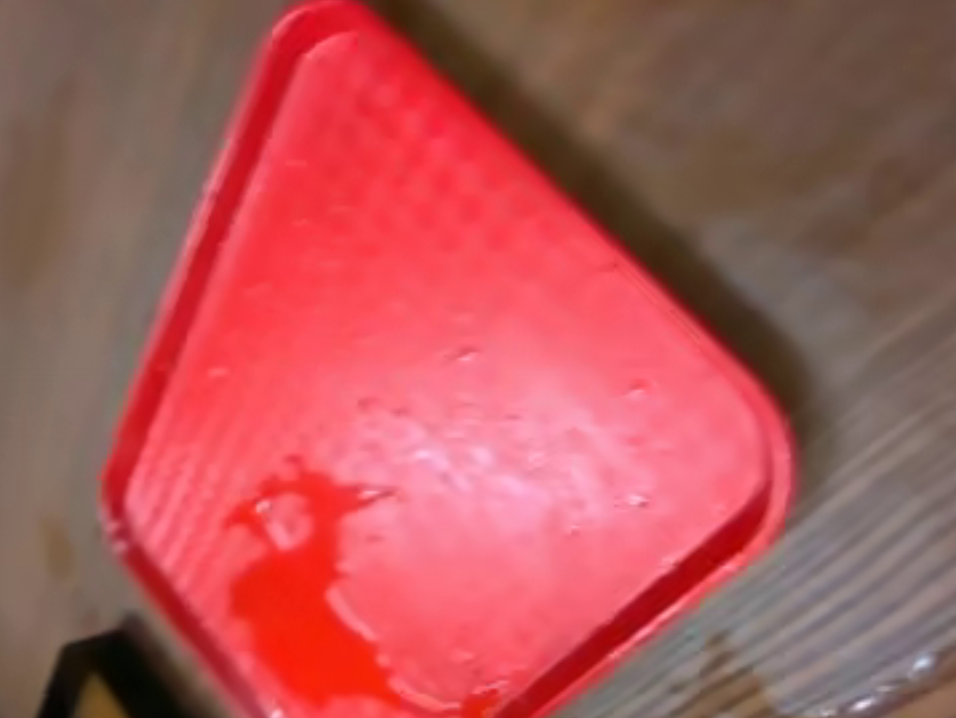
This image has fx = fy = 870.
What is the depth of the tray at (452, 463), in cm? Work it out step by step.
Real size ~ 30.3 cm
Edge pixels: (207, 186), (597, 674)
Size in the image = sqrt((597 - 207)**2 + (674 - 186)**2) = 625 px
Depth = focal length * real size / size in the image = 870 * 30.3 / 625 = 42.2 cm
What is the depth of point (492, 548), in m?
0.407
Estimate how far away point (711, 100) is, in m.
0.294
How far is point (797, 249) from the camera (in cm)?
29.1
